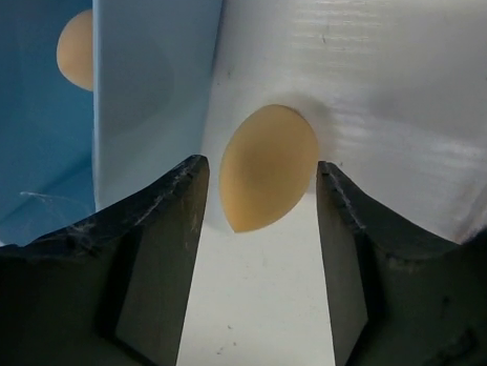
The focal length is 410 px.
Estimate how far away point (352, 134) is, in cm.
17.8
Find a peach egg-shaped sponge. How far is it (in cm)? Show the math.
Location: (270, 160)
Edge pixels: (229, 223), (300, 116)
Apparent size = √((300 - 229)² + (223 - 116)²) = 128 px
Actual size ≈ 5.4 cm
Depth = focal length · actual size / apparent size = 410 · 5.4 / 128 = 17.3 cm
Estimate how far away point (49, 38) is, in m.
0.189
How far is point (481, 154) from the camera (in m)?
0.156
